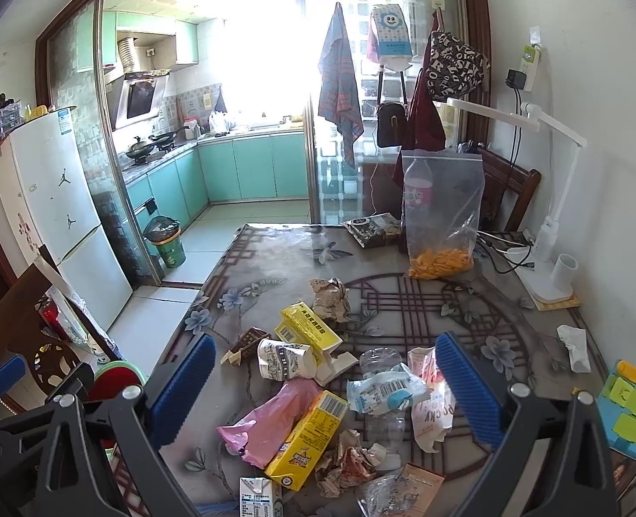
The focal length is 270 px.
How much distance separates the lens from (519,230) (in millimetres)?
678

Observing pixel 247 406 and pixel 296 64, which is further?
pixel 296 64

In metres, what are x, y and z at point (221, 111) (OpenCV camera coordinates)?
(-1.154, -1.737, 2.710)

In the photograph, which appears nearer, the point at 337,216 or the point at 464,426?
the point at 464,426

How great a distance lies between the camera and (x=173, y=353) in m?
0.426

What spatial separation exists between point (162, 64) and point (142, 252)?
216.4 centimetres

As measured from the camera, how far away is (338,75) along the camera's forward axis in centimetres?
86.5

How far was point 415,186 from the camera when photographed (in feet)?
1.620

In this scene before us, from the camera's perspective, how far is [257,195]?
9.207ft

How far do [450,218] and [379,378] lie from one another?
37.7 centimetres

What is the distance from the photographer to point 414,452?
0.270 m

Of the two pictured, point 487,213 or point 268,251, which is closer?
point 268,251

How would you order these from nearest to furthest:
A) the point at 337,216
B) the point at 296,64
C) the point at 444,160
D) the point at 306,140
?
the point at 444,160 → the point at 306,140 → the point at 337,216 → the point at 296,64

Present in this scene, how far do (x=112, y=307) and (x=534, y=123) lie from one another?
2.219 meters

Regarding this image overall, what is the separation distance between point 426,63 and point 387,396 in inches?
40.35

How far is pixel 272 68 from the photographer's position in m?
2.381

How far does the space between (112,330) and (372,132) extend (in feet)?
6.450

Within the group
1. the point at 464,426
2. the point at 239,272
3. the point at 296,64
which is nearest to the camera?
the point at 464,426

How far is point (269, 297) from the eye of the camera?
54.3 centimetres

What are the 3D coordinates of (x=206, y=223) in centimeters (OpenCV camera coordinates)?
(-113.3, -35.8, 255.7)

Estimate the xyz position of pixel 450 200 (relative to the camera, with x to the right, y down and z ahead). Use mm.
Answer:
(274, -121, 503)

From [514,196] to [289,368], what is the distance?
0.849 metres

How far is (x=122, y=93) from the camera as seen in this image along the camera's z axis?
1.560m
